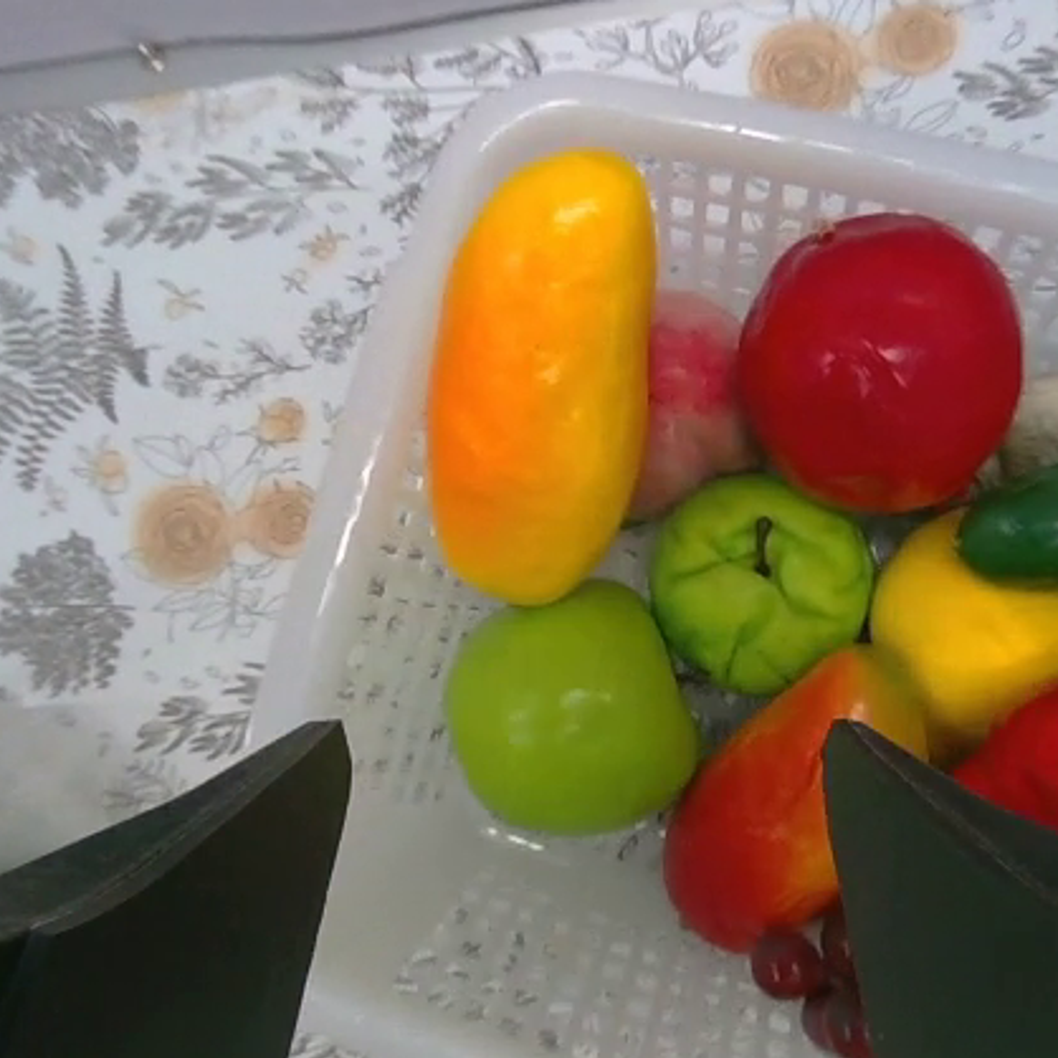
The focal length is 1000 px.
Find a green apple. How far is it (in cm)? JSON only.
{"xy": [575, 740], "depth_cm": 27.6}
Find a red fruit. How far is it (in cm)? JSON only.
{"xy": [879, 355], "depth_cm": 23.9}
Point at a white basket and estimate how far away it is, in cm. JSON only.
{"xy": [525, 973], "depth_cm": 28.4}
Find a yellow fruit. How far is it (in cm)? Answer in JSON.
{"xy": [980, 644], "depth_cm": 26.8}
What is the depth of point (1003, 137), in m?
0.352
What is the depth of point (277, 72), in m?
0.395
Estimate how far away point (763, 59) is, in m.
0.366
